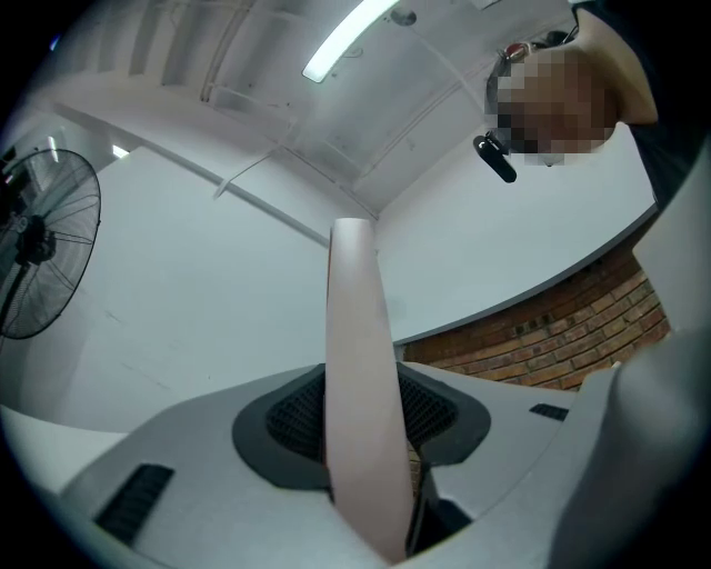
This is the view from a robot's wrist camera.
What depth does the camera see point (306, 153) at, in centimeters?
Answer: About 164.3 cm.
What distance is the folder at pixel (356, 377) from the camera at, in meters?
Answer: It's about 0.092 m away.
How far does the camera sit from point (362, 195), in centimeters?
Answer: Approximately 194.5 cm.
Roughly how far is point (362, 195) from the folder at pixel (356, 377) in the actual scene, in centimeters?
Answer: Just about 218.8 cm.
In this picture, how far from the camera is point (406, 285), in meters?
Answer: Roughly 1.172 m.
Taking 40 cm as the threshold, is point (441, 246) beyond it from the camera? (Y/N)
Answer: Y
